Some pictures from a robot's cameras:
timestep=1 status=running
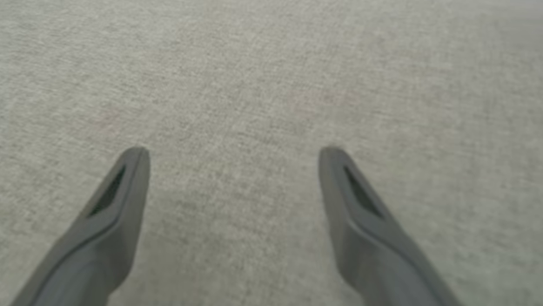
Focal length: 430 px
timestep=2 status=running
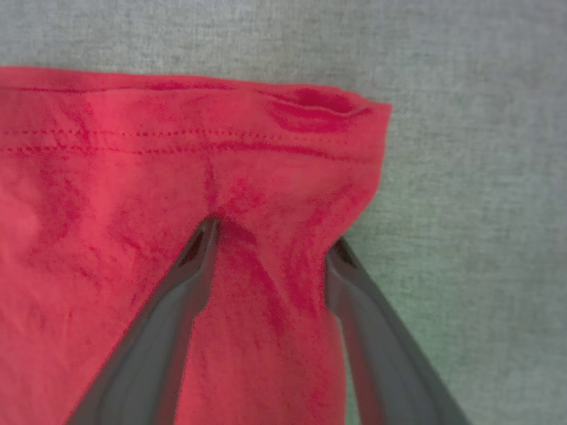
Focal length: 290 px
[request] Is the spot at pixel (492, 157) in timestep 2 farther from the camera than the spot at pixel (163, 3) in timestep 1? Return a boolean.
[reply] False
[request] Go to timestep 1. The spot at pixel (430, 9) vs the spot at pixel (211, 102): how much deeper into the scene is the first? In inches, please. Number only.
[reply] 2.7
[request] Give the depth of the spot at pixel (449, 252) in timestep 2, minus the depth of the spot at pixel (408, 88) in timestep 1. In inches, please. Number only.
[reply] -2.1
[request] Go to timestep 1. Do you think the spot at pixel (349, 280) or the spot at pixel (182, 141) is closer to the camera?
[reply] spot at pixel (349, 280)
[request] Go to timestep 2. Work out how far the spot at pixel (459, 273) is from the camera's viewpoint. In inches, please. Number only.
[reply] 4.0
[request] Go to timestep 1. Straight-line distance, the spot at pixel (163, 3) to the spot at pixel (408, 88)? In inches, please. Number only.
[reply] 5.2
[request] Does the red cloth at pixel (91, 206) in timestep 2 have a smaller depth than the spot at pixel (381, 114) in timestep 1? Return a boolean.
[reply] True
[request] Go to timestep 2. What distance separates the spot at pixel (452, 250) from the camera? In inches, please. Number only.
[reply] 4.0
